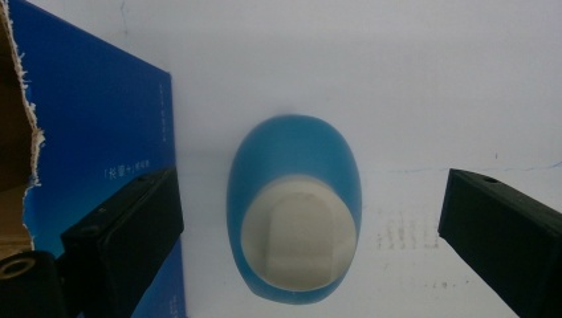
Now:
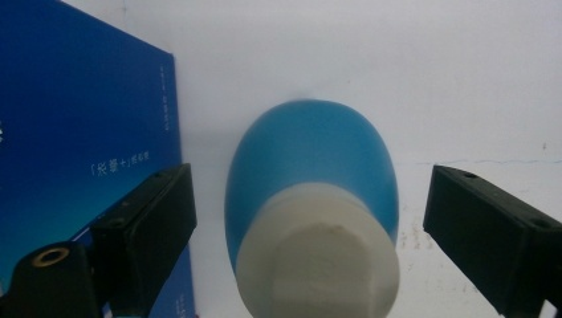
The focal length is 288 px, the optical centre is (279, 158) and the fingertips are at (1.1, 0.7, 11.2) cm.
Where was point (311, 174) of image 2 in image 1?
[294, 168]
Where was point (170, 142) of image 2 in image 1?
[167, 152]
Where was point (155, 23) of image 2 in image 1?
[154, 44]
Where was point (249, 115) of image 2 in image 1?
[240, 131]
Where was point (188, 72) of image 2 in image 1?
[184, 90]
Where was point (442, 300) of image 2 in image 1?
[416, 295]
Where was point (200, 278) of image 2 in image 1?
[191, 281]
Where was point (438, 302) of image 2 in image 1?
[412, 298]
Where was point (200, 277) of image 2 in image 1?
[191, 280]
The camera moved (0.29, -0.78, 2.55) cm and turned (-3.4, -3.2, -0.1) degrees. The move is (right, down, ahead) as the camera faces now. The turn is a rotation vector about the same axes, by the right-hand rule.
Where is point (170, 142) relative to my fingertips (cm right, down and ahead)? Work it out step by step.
In image 1: (167, 152)
Lens distortion: small
Corrected for the turn = (167, 152) rotated by (3.4, 3.2, 0.1) degrees = (185, 135)
Disparity in x = 185 - 170 = 15 px
Pixels from centre = 185 - 279 = -94 px
Depth = (focal length * move right - pixels from centre * move ahead) / disparity = (288 * 0.29 - (-94) * 2.55) / 15 = (83.52 - (-239.7)) / 15 = 323.22 / 15 = 21.5 cm
Right of the camera = (x - centre x) * depth / focal length = (170 - 279) * 21.5 / 288 = -8.1 cm
Down from the camera = (y - centre y) * depth / focal length = (142 - 158) * 21.5 / 288 = -1.2 cm
From the fingertips = (right, down, depth) - fingertips = (-8.1, -1.2, 21.5) - (1.1, 0.7, 11.2) = (-9.2, -1.9, 10.3) cm
If I closed now, would that point be between the fingertips? no
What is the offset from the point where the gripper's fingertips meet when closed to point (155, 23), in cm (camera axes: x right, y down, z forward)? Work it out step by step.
In image 1: (154, 44)
Lens distortion: small
Corrected for the turn = (154, 44) rotated by (3.4, 3.2, 0.1) degrees = (170, 26)
Disparity in x = 170 - 155 = 15 px
Pixels from centre = 170 - 279 = -109 px
Depth = (focal length * move right - pixels from centre * move ahead) / disparity = (288 * 0.29 - (-109) * 2.55) / 15 = (83.52 - (-277.95)) / 15 = 361.47 / 15 = 24.1 cm
Right of the camera ~ -10.5 cm
Down from the camera ~ -11.5 cm
From the fingertips = (right, down, depth) - fingertips = (-10.5, -11.5, 24.1) - (1.1, 0.7, 11.2) = (-11.6, -12.2, 12.9) cm
If I closed now, would that point be between the fingertips? no
